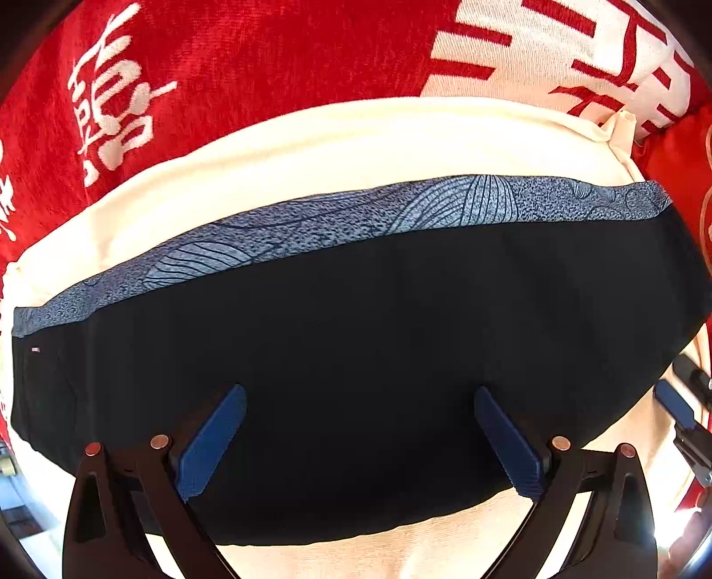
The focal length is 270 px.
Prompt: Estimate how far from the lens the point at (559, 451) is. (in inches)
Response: Approximately 2.4 inches

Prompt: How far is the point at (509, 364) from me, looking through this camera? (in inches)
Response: Approximately 5.4 inches

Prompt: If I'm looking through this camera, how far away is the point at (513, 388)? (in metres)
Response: Approximately 0.130 metres

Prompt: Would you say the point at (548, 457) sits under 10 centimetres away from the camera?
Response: Yes

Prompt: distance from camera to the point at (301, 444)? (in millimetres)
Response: Approximately 131 millimetres

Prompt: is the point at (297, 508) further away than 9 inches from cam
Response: No

